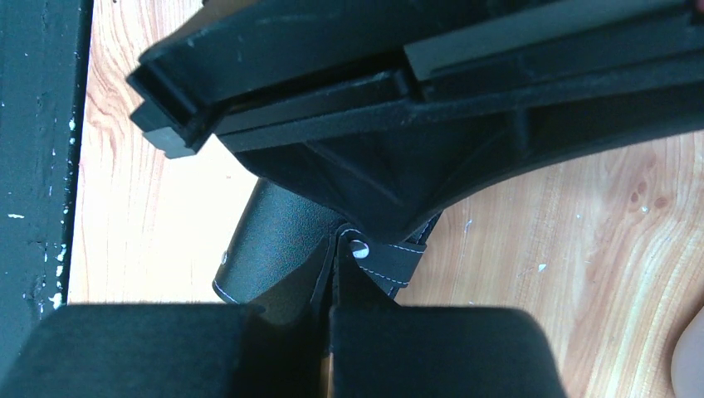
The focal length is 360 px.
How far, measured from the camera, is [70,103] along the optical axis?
0.591 feet

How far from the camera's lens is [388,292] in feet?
0.516

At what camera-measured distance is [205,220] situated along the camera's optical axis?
7.10 inches

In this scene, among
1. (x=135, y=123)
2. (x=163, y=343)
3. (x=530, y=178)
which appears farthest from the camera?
(x=530, y=178)

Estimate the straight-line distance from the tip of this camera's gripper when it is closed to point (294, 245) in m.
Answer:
0.019

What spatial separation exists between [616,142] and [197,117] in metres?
0.066

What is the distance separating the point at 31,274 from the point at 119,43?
0.438 feet

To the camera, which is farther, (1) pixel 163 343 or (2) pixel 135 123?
(2) pixel 135 123

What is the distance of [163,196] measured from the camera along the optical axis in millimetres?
181

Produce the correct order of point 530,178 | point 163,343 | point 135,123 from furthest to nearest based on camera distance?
1. point 530,178
2. point 135,123
3. point 163,343

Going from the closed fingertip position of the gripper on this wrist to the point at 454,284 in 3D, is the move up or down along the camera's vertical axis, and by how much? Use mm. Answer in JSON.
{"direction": "down", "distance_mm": 23}

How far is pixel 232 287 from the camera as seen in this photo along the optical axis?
15.7 centimetres

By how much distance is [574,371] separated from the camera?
171 mm

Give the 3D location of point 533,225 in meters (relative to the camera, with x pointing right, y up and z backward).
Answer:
(0.086, -0.013, -0.166)

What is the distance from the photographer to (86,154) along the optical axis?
0.183 metres

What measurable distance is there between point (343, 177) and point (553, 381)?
0.081m

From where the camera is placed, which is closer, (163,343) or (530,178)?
(163,343)

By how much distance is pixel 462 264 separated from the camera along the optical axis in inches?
6.72

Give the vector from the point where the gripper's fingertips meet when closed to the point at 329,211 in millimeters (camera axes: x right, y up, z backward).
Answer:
(-3, 13, -6)

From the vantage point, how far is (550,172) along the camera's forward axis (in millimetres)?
162

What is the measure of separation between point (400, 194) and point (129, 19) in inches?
6.47

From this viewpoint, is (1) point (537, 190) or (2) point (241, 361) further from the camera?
(1) point (537, 190)

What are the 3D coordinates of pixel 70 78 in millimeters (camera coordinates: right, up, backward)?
(-141, 60, -179)

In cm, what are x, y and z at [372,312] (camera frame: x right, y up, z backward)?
(0.2, -1.1, -3.3)

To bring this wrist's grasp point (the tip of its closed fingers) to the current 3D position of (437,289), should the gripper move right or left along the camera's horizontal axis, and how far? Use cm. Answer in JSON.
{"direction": "right", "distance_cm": 4.9}

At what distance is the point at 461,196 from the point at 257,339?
6.3 cm

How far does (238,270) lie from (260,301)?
82mm
